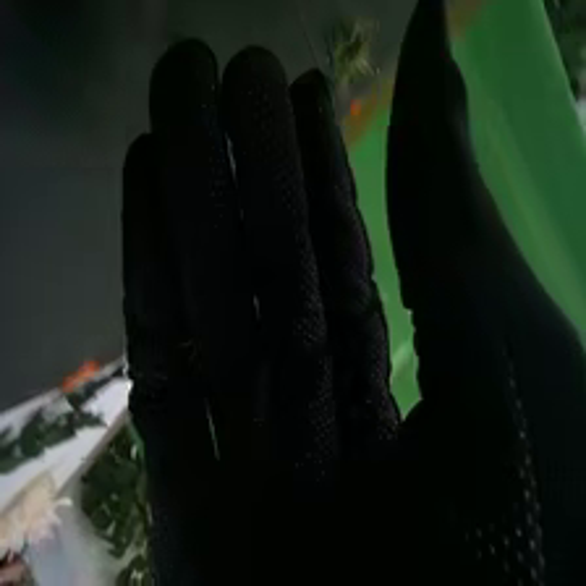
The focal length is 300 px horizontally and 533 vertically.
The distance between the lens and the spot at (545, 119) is 111.7 centimetres.
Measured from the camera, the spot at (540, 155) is 111.7 centimetres away.
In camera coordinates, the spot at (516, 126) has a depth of 111.9 centimetres.
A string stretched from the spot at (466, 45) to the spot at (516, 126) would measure 25.7 centimetres.
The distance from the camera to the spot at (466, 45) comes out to 112.7 centimetres.
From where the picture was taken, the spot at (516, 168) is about 112.0 centimetres away.
